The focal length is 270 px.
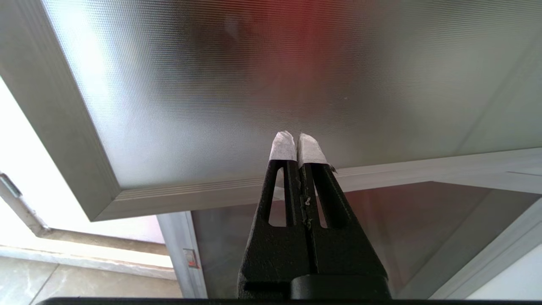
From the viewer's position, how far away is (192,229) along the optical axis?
568 millimetres

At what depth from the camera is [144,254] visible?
3.493 feet

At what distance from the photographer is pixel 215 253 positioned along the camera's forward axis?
2.077 feet

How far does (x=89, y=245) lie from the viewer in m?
1.069

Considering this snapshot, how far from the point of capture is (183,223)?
0.557 meters

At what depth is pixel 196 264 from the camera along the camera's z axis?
0.665m

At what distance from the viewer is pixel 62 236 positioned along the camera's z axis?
3.511 ft

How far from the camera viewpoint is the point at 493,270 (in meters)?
0.658

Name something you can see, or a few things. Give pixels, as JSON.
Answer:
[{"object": "frosted glass panel", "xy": [271, 85]}]
